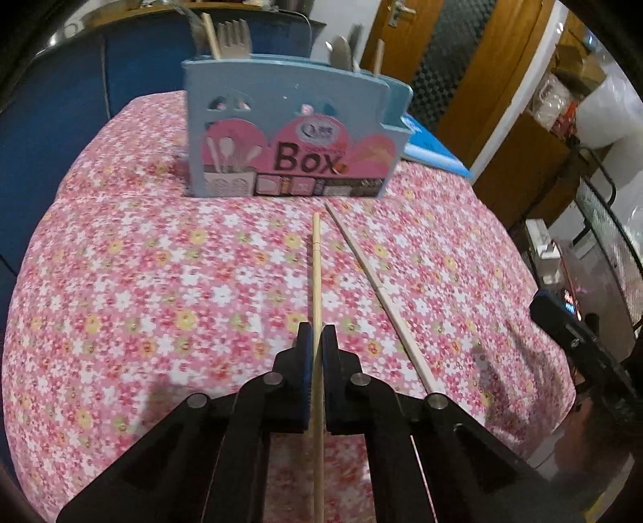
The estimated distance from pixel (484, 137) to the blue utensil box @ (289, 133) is 1.515 m.
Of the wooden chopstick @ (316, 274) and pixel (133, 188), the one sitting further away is pixel (133, 188).
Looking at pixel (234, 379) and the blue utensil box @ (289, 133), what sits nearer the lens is pixel (234, 379).
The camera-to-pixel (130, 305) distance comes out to 0.119 m.
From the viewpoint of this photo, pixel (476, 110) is 0.972 m away.
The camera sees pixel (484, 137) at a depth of 1.073 m.
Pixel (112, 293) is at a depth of 0.118 m.
